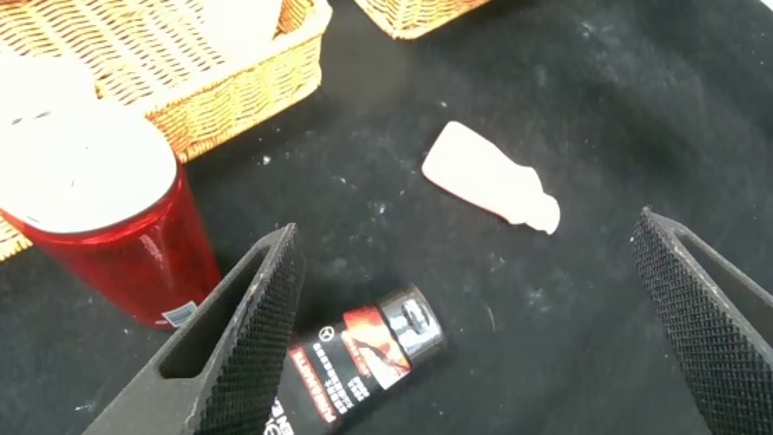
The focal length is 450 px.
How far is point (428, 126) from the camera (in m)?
0.383
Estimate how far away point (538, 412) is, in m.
0.314
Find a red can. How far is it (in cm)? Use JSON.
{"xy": [115, 226], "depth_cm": 14.7}
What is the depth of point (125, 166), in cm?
15.2
